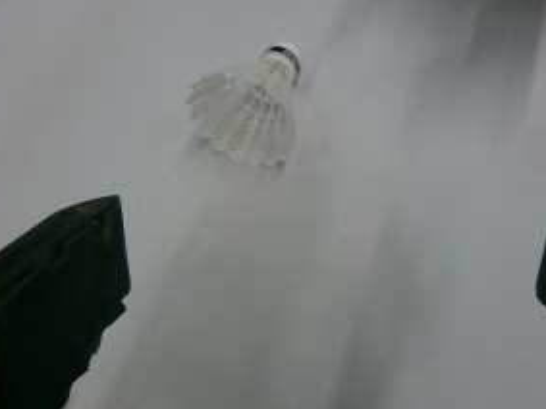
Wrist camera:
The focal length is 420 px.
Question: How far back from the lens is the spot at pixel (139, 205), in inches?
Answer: 10.0 in.

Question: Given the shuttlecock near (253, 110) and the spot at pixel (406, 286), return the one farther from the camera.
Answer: Looks like the shuttlecock near (253, 110).

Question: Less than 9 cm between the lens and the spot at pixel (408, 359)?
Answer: no

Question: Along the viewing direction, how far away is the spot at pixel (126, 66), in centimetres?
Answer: The camera is 30.9 cm from the spot at pixel (126, 66).

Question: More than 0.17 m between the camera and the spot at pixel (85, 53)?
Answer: yes

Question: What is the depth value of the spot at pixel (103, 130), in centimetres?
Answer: 28.5 cm or so.

